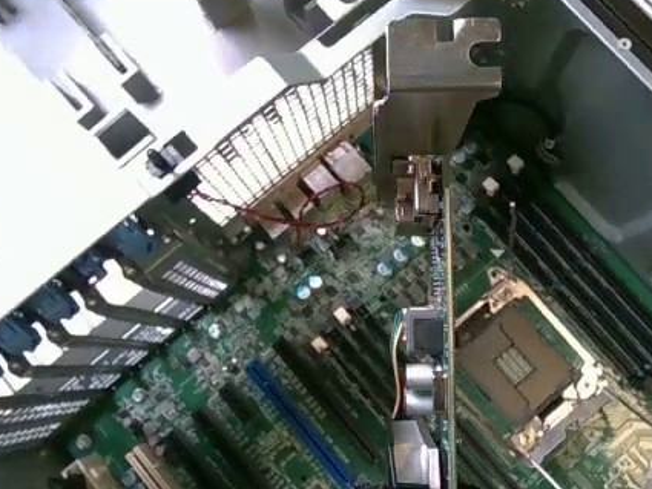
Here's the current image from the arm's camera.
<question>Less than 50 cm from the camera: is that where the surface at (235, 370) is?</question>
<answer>Yes.</answer>
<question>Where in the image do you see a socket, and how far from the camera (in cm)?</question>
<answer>(523, 364), 34 cm</answer>
